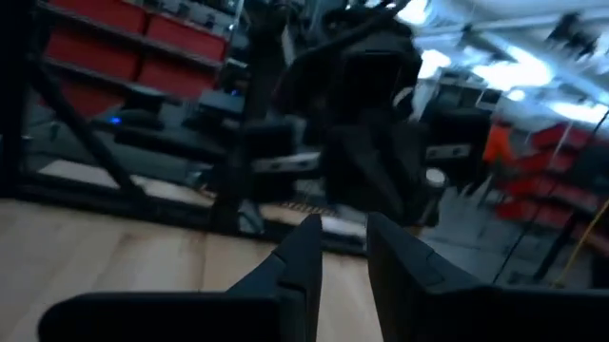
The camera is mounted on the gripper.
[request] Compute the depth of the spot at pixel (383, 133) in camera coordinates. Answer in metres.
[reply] 0.22
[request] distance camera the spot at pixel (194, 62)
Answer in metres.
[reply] 2.23
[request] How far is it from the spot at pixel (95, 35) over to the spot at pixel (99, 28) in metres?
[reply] 0.06
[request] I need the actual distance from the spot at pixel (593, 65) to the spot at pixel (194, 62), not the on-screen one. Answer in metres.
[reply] 4.91
